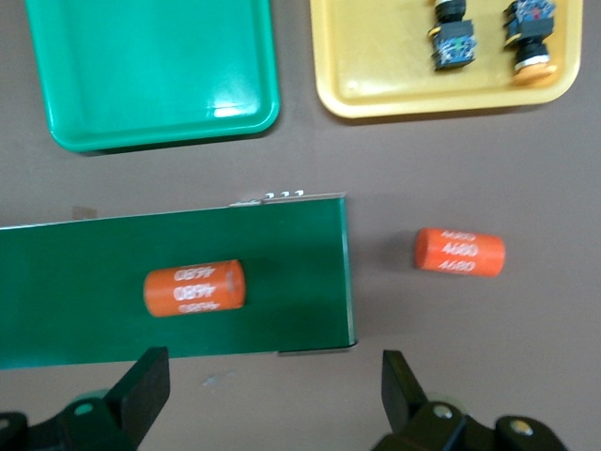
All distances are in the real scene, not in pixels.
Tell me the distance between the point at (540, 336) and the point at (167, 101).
The distance of the point at (540, 336) from the point at (167, 101) is about 20.2 in.
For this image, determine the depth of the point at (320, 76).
The distance from the camera to the point at (320, 76) comes out to 14.7 in.
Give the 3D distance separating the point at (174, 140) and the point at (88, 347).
The actual distance between the point at (174, 140) and the point at (88, 347) is close to 9.2 in.
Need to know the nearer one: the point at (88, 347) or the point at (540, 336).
Of the point at (88, 347) and the point at (540, 336), the shallower in depth is the point at (88, 347).
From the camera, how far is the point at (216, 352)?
The distance from the camera to the point at (216, 352) is 14.5 in.
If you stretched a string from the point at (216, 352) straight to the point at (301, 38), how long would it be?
From the point at (216, 352) to the point at (301, 38) it is 13.6 in.
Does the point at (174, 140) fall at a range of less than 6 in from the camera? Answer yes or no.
No.
